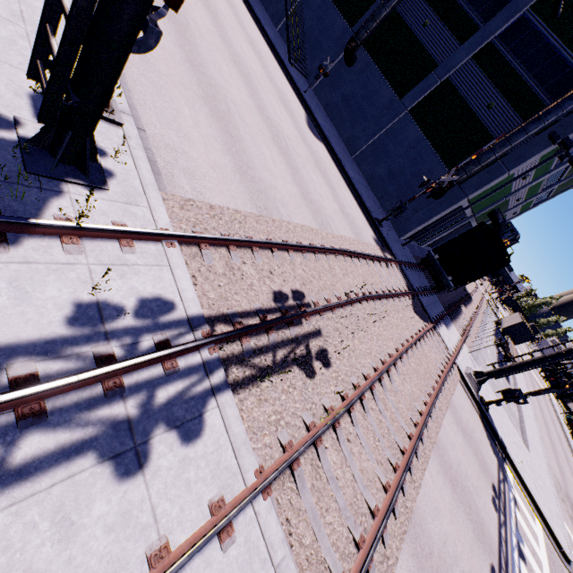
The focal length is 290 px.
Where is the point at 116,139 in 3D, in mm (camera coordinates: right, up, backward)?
(-3313, 2876, -5594)

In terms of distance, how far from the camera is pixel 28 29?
5.30m

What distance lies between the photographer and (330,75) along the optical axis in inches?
975

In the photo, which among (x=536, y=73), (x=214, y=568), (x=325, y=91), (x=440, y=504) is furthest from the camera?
(x=325, y=91)

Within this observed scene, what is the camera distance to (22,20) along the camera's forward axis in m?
5.32

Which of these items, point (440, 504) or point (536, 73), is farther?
point (536, 73)

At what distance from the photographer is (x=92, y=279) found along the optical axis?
13.1ft

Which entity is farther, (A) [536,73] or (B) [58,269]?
(A) [536,73]

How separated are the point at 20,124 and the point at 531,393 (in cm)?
2118

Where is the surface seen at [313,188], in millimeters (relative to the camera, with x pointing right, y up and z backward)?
(1305, 4684, -13688)

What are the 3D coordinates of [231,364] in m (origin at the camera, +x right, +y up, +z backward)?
(-0.98, -1.39, -5.08)

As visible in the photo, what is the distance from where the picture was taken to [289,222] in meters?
9.94

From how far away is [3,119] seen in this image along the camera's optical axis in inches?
164

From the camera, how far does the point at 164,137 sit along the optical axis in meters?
7.16

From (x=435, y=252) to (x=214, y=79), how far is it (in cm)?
1712

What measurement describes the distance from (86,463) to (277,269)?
5.54 meters

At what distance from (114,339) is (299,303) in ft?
15.2

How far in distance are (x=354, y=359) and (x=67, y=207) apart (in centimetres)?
746

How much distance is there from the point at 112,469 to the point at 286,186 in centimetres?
1028

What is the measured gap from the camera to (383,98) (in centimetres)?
2225

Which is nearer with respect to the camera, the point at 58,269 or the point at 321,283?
the point at 58,269

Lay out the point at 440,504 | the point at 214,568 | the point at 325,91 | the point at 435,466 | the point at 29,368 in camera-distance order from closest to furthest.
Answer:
the point at 29,368
the point at 214,568
the point at 440,504
the point at 435,466
the point at 325,91

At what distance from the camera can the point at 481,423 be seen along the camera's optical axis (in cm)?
1494
